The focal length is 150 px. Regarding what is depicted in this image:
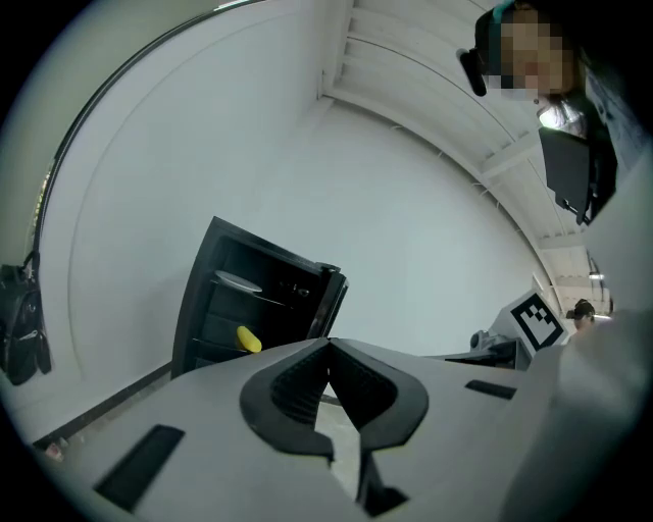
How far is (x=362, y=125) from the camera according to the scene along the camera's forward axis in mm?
1239

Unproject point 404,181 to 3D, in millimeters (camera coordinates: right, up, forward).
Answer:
(704, 718, 1227)

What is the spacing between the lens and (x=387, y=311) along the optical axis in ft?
3.704

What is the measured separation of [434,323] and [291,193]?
1.641 m

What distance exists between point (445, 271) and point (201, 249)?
1.658m

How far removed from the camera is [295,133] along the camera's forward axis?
1.136m

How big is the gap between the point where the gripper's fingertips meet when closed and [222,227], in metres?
0.377

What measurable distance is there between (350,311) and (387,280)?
369mm

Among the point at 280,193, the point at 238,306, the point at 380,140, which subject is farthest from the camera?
the point at 380,140

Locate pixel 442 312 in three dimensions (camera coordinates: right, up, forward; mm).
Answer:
(1054, -476, 1180)

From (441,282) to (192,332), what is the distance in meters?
1.664

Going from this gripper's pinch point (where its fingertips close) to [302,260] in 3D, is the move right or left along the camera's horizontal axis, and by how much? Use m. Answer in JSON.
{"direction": "left", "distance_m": 0.081}

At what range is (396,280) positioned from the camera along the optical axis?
1153 mm

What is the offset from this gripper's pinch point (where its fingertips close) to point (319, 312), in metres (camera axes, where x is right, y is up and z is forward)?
(-0.030, -0.104, 0.341)

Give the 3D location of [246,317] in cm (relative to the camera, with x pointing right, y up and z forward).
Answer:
(-38.4, -27.2, 66.0)

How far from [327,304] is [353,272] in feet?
2.282

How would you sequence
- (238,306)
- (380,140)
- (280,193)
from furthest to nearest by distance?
1. (380,140)
2. (280,193)
3. (238,306)

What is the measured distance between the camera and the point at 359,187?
46.15 inches

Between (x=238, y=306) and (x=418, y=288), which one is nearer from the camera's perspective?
(x=238, y=306)

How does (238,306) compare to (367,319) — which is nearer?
(238,306)

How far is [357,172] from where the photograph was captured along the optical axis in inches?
46.55

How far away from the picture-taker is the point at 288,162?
1.109 meters

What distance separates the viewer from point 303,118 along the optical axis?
45.63 inches

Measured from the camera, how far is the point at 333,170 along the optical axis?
3.799 feet

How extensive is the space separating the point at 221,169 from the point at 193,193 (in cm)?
20.8

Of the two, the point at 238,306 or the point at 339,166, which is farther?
the point at 339,166

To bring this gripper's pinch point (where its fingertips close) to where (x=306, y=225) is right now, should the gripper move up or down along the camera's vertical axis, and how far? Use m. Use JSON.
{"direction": "up", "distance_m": 0.308}
